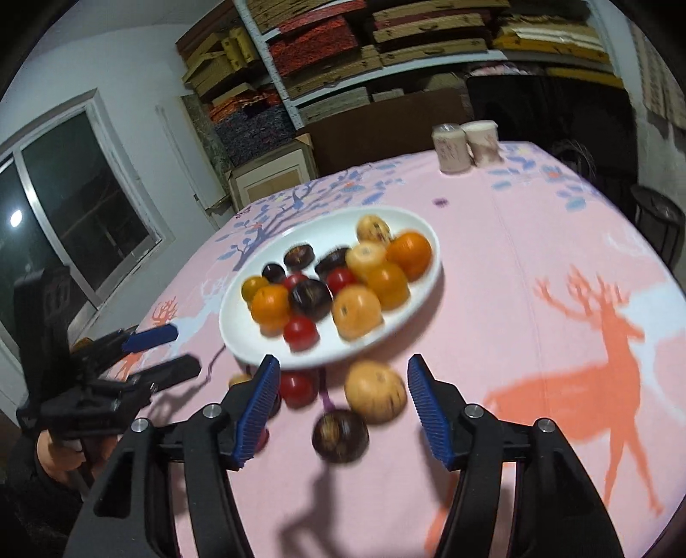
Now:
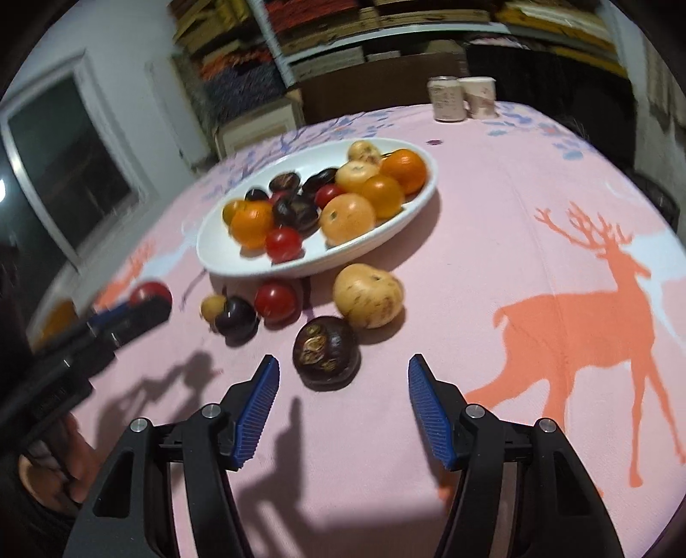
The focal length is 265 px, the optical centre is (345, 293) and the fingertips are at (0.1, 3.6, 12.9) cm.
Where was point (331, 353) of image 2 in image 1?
[344, 438]
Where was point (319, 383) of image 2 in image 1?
[333, 461]
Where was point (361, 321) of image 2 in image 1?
[368, 415]
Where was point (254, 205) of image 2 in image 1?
[271, 288]
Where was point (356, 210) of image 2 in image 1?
[364, 306]
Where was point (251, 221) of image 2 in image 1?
[269, 307]
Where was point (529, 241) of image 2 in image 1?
[526, 319]
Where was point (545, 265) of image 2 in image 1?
[538, 345]
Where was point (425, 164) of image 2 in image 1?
[429, 244]
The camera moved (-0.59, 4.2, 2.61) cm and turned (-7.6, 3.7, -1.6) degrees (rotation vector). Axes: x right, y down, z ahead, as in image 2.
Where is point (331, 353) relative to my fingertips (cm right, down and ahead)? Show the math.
Same point in image 1: (344, 438)
Lens distortion: too large to triangulate
Estimated depth ≈ 13.7 cm
Right of the camera = (x − centre x) × depth ÷ focal length = (331 − 345) × 13.7 ÷ 265 = -0.7 cm
Down from the camera = (y − centre y) × depth ÷ focal length = (353 − 293) × 13.7 ÷ 265 = 3.1 cm
Offset = (right, down, depth) − fingertips = (-0.7, 3.1, 13.7) − (0.1, 3.6, 12.9) = (-0.8, -0.5, 0.8) cm
Is that point where the fingertips would close? maybe
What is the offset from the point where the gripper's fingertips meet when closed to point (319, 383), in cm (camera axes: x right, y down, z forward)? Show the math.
Same point in image 1: (333, 461)
Lens distortion: too large to triangulate
Estimated depth ≈ 13.7 cm
Right of the camera ≈ -1.4 cm
Down from the camera ≈ 4.9 cm
Offset = (right, down, depth) − fingertips = (-1.4, 4.9, 13.7) − (0.1, 3.6, 12.9) = (-1.5, 1.3, 0.8) cm
Is that point where the fingertips would close? maybe
